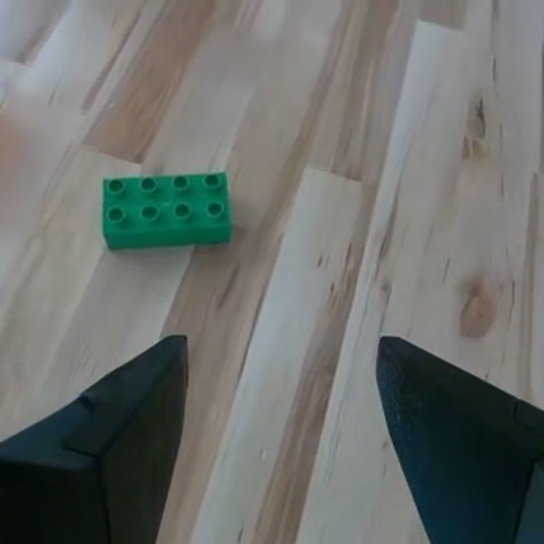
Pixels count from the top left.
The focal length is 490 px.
What is the true length of the green block located at 165,209, not its size in pixels?
approx. 0.065 m
Quick check: width of the green block located at 165,209?
approx. 0.036 m
Range to the green block located at 165,209?
approx. 0.248 m
